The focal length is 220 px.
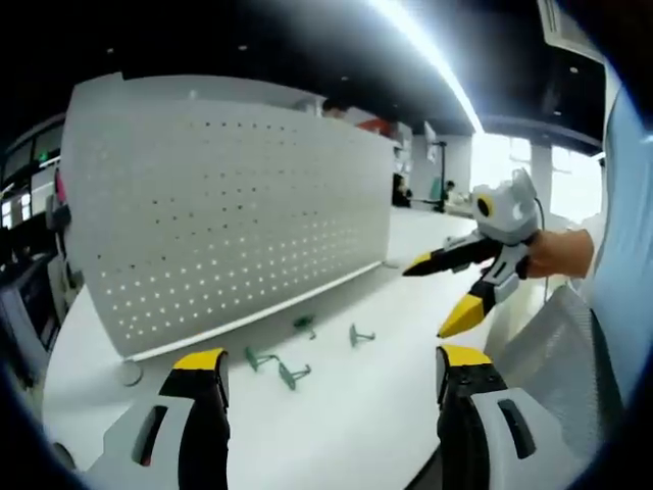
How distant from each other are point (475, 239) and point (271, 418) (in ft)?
1.110

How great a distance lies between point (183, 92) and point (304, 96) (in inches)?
74.38

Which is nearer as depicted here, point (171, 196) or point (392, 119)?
point (171, 196)

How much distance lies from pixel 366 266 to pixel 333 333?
288 mm

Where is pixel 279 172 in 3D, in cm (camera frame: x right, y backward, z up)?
(-8.5, -34.2, 13.0)

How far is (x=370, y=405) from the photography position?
20.8cm

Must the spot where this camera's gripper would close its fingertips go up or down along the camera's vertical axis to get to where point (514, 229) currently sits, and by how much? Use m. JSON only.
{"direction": "up", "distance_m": 0.073}

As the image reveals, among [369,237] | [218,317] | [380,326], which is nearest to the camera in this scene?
[218,317]

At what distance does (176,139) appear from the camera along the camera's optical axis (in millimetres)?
209

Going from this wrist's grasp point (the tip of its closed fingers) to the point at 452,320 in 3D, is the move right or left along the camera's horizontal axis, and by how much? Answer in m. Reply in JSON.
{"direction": "right", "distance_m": 0.129}

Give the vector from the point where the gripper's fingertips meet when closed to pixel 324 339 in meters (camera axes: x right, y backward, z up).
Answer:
(-0.005, -0.207, -0.095)

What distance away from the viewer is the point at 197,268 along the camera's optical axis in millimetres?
280

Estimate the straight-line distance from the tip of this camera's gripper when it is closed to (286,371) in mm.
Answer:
167

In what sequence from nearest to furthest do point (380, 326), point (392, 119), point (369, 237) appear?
point (380, 326) → point (369, 237) → point (392, 119)

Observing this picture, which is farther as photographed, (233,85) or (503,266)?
(233,85)

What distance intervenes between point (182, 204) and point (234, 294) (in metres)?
0.170

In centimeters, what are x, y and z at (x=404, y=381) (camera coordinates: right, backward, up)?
(10.1, -24.1, -17.8)

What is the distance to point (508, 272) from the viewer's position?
17.8 cm

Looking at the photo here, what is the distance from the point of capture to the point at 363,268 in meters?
0.593

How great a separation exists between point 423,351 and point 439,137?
5.506 metres

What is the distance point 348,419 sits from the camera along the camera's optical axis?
0.626ft

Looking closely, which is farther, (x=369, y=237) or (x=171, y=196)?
(x=369, y=237)

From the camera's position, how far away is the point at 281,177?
0.348 metres

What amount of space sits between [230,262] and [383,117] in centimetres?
473.6

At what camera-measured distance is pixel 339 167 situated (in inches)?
17.22

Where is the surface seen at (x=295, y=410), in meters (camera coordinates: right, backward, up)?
(-0.040, -0.200, -0.188)

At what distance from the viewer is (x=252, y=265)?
349 mm
